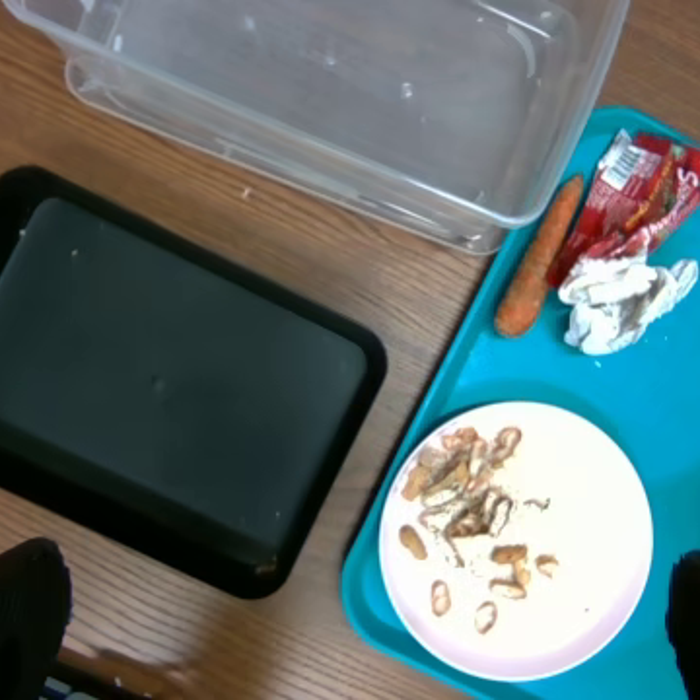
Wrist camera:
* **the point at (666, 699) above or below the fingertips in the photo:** Below
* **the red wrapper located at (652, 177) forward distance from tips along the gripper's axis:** 37.8 cm
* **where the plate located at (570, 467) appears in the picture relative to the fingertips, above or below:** Above
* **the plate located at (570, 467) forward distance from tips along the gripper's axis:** 28.4 cm
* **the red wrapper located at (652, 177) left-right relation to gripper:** Right
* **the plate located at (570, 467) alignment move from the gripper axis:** Right 13.7 cm, down 19.1 cm
